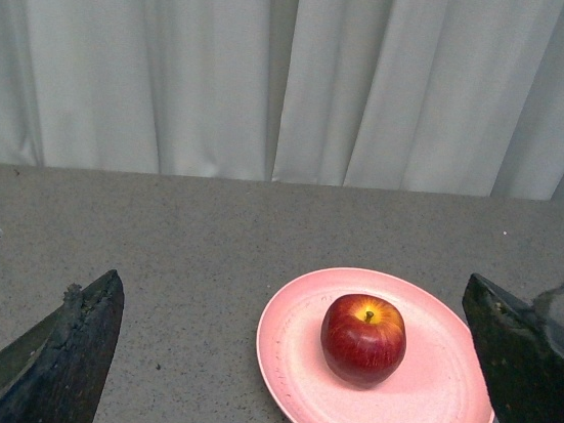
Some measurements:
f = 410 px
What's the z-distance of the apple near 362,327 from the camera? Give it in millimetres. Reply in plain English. The apple near 362,327 lies at roughly 362 millimetres from the camera.
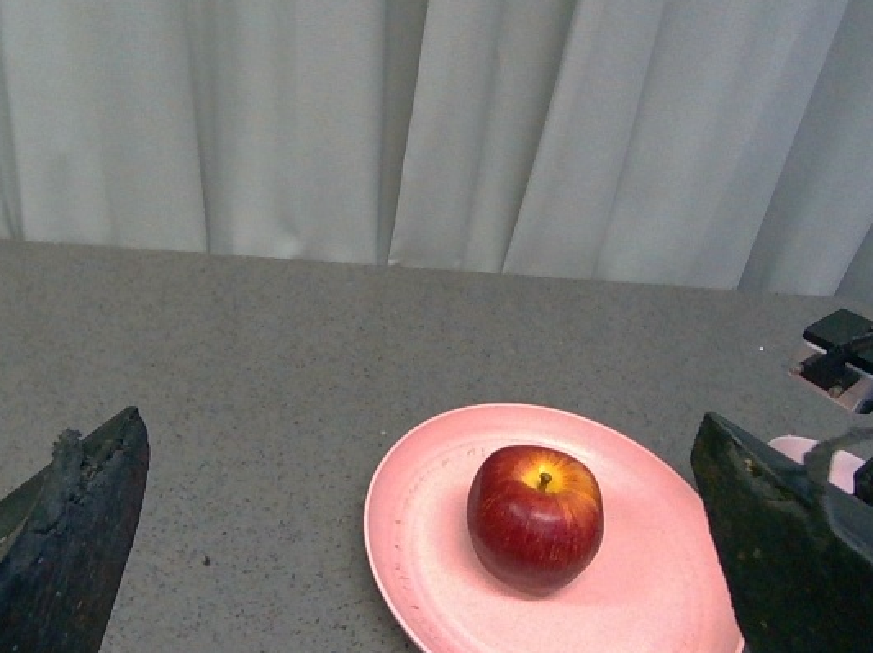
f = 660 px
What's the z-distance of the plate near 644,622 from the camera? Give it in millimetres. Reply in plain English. The plate near 644,622 lies at roughly 376 millimetres from the camera.
